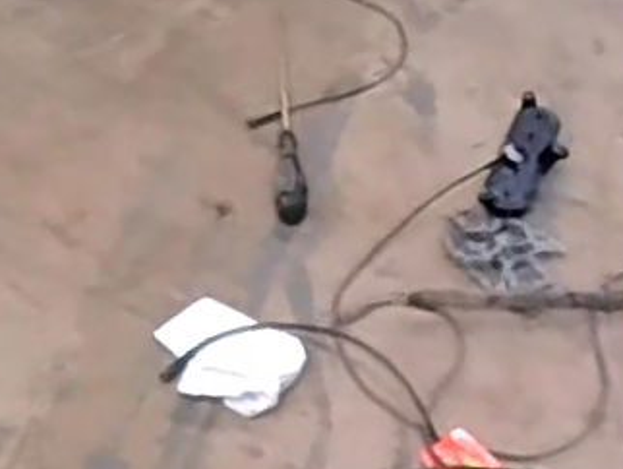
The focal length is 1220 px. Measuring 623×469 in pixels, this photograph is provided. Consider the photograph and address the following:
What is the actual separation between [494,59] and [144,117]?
37.3 centimetres

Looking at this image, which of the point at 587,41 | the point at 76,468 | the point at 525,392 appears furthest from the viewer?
the point at 587,41

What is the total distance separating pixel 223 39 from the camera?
1250mm

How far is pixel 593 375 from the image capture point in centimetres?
100.9

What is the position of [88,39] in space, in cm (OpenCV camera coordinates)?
(-22.8, -19.8, 123.4)

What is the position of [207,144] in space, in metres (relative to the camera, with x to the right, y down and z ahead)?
(-0.097, -0.084, 1.139)

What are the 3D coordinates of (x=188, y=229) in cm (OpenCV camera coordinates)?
(-10.8, -0.4, 106.5)

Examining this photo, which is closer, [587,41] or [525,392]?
[525,392]

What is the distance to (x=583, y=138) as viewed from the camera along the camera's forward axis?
120.1 centimetres

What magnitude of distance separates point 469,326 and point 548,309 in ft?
0.239

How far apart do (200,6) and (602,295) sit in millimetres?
515

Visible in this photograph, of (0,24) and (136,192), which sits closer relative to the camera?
(136,192)

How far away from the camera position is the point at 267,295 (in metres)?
1.025

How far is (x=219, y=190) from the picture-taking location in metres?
1.100

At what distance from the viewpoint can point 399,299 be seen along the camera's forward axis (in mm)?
1035

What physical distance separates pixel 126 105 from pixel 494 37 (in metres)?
0.400

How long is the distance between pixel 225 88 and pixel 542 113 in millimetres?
304

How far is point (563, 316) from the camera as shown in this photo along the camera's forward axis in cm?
104.5

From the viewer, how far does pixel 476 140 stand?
3.939 feet

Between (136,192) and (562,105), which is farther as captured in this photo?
(562,105)

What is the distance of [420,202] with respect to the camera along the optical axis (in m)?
1.129

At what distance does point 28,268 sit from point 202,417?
0.201 metres

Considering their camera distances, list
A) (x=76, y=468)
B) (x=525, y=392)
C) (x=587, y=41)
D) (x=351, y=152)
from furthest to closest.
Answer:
(x=587, y=41) → (x=351, y=152) → (x=525, y=392) → (x=76, y=468)
